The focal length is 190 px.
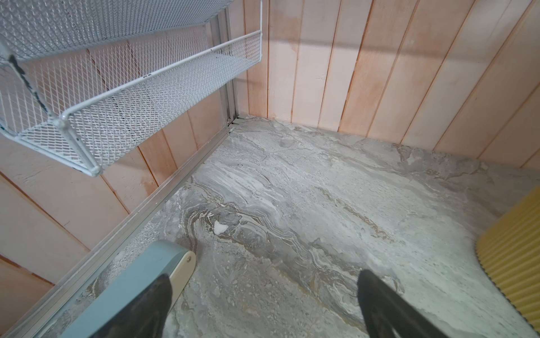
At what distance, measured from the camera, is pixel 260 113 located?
517 mm

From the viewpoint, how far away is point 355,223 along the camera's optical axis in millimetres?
266

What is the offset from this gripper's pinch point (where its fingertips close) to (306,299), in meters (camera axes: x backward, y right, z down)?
(-0.108, 0.045, 0.074)

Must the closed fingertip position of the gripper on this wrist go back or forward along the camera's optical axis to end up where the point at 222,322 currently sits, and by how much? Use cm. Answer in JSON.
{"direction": "forward", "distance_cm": 9.5}

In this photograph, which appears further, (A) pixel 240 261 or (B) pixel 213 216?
(B) pixel 213 216

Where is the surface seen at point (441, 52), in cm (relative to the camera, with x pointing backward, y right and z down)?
(-32.4, 30.3, -19.5)

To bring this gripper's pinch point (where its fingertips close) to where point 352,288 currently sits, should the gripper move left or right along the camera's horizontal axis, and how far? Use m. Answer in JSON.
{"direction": "right", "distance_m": 0.099}

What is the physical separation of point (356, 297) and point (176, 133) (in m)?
0.392

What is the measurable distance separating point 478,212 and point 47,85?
556mm

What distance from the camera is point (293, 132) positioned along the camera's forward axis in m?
0.434

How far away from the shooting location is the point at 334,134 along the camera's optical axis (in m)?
0.426

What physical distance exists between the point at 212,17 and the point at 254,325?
1.458 ft

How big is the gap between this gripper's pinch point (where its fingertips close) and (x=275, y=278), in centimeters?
13.8

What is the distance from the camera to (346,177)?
0.330 meters

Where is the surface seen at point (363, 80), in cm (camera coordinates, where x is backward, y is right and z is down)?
(-38.7, 20.4, -17.9)

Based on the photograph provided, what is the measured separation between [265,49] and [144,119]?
345 millimetres

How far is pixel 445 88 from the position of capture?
34.7 centimetres

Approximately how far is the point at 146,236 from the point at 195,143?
0.234 metres

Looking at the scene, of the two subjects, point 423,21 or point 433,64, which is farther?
point 433,64

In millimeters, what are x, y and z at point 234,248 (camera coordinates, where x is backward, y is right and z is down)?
(-244, -38, 89)

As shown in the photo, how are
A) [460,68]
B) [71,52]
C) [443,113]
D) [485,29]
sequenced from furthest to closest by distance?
[443,113] > [460,68] > [485,29] > [71,52]

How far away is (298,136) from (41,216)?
0.418 m

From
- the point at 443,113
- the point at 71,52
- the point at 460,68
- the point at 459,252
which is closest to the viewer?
the point at 71,52

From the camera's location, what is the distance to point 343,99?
421 mm

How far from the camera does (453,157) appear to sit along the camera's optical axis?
36.4 cm

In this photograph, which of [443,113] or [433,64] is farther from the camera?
[443,113]

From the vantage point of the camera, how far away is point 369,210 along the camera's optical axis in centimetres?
28.2
